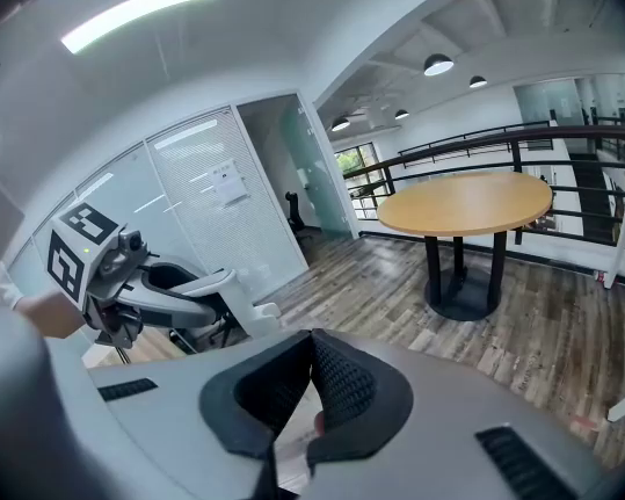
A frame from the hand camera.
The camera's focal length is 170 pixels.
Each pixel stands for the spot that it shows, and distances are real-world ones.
distance from the spot at (335, 240) to the spot at (176, 146) is roughly 2.67 m
The range from the camera to the spot at (335, 240) is 3.03 m.
distance from the spot at (226, 211) to the spot at (277, 218) is roughly 0.63 m
Looking through the camera, the spot at (176, 146) is about 1.53 m away.
The image puts the spot at (336, 251) at a depth of 2.63 m.
